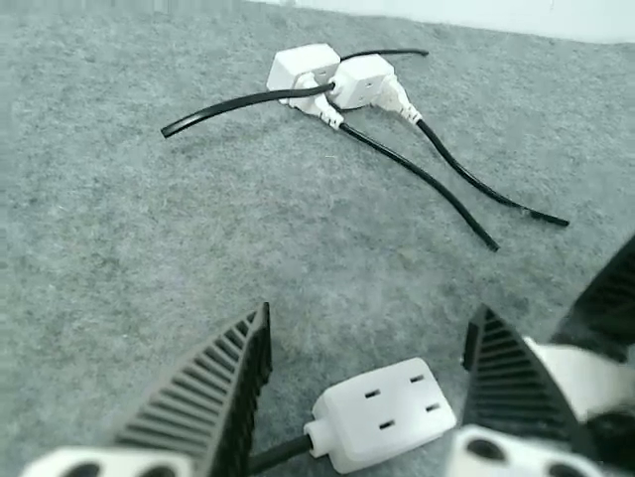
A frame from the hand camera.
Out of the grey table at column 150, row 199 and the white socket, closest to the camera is the white socket.
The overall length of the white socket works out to 0.056m.
